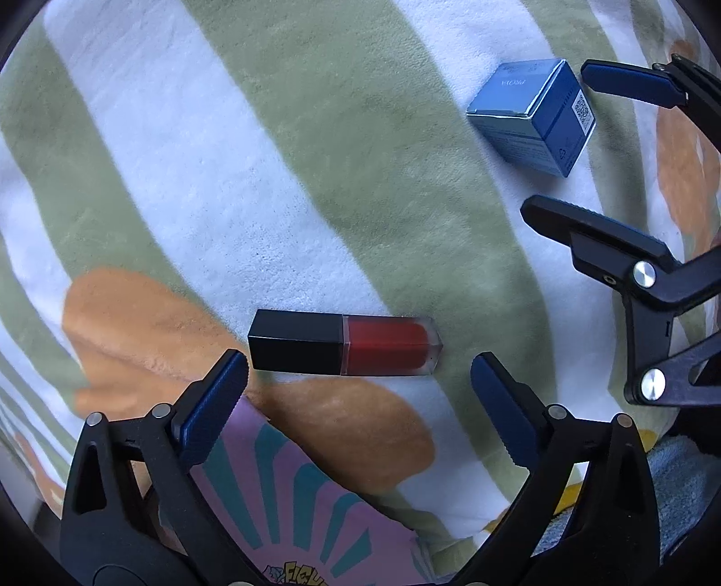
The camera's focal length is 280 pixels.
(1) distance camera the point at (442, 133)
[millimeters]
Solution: 101 mm
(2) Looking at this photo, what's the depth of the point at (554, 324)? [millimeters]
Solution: 135 mm
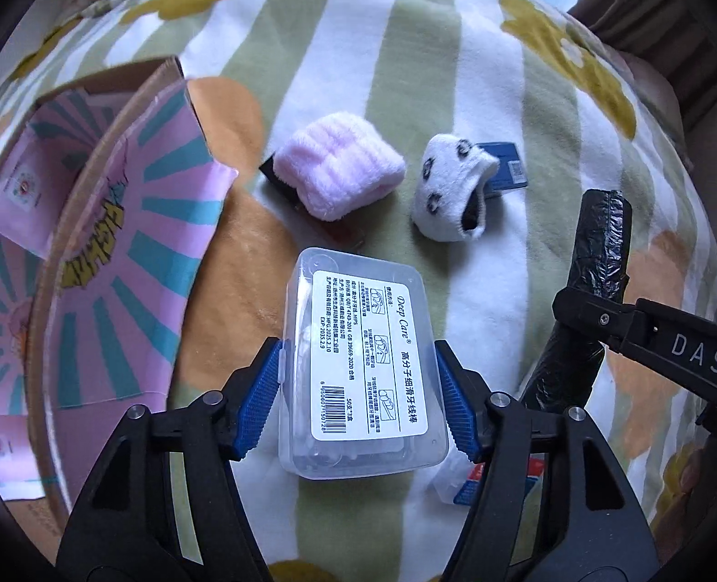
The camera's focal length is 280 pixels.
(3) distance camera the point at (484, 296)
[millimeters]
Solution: 173 mm
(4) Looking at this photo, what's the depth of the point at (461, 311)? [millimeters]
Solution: 173 mm
